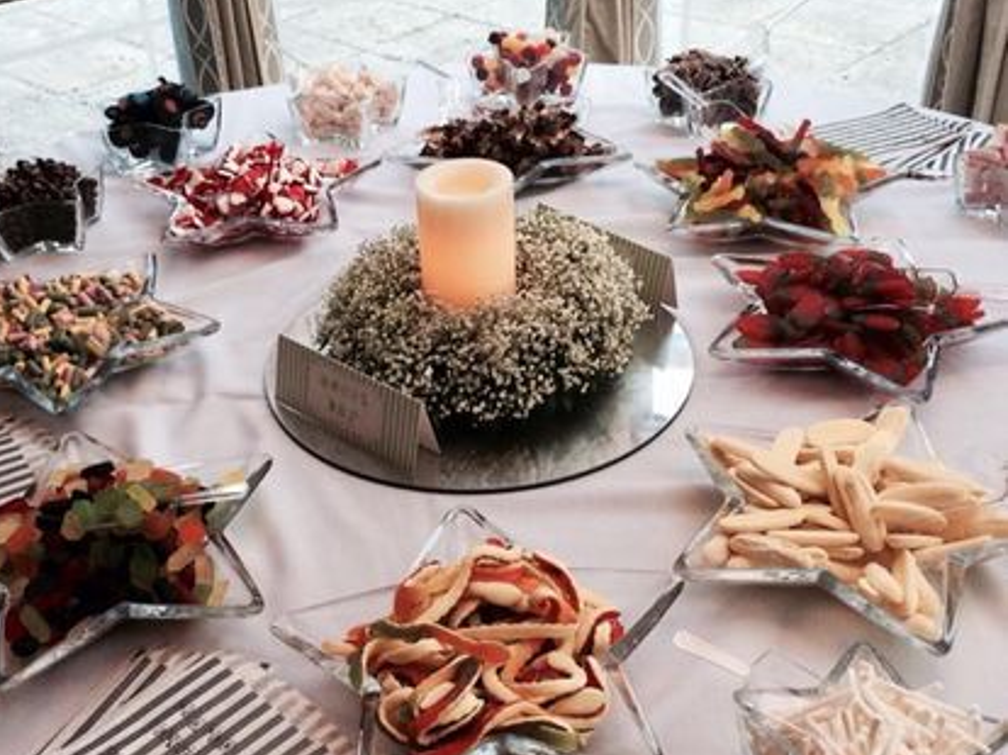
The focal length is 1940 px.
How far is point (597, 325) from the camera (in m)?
1.43
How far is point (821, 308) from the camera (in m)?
1.44
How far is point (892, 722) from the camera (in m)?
1.07
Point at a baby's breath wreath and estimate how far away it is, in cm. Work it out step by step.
Pixel: (490, 337)
Edge pixels: (317, 337), (648, 315)
Size in pixels = √((648 − 317)² + (337 − 315)²) = 332 px
Physical size ≈ 24.4 cm
Depth = focal length × physical size ÷ size in pixels = 1940 × 24.4 ÷ 332 = 142.6 cm
